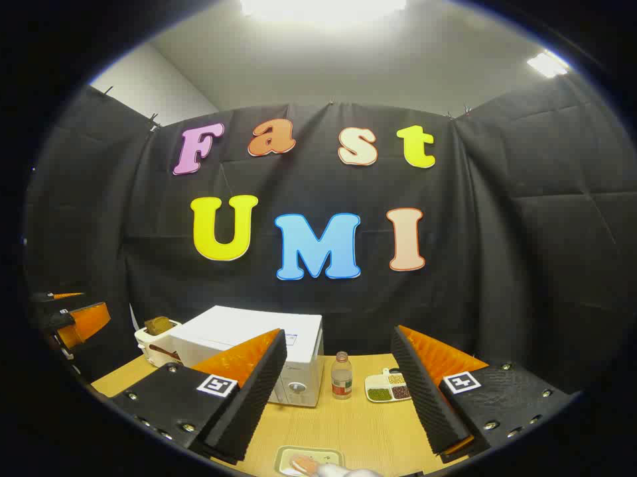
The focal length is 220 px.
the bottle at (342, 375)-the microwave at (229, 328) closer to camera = bottle
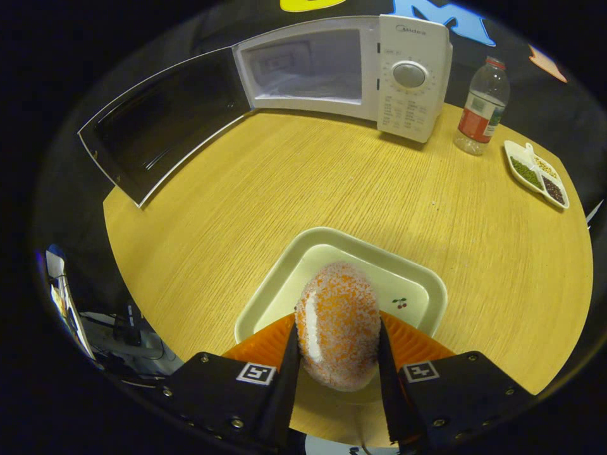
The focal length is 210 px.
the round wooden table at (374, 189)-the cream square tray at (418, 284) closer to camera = cream square tray
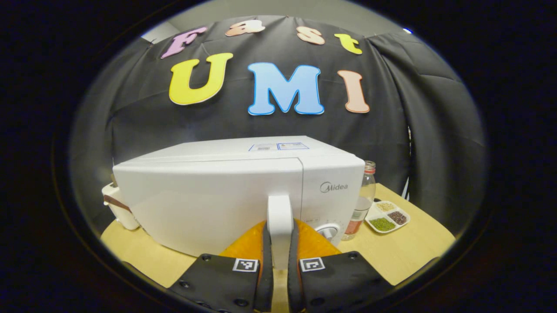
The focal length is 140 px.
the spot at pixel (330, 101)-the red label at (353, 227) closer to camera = red label at (353, 227)
